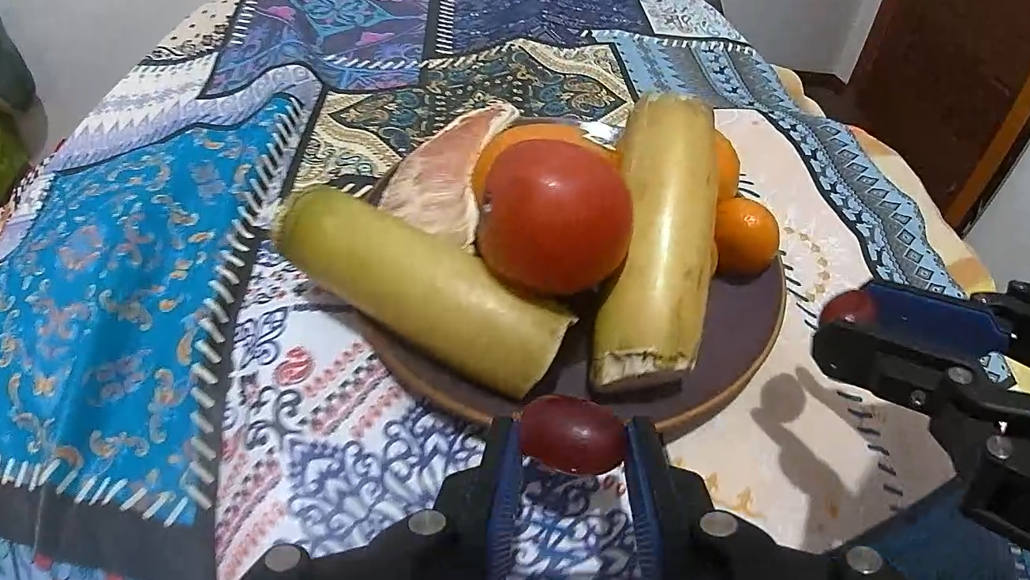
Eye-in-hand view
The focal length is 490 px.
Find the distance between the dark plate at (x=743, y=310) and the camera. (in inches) 7.8in
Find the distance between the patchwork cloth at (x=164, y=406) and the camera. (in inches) 5.7in
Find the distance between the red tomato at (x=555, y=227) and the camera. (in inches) 5.3in
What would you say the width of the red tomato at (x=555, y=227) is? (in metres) 0.045m
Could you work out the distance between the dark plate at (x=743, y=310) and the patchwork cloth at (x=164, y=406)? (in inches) 9.9in
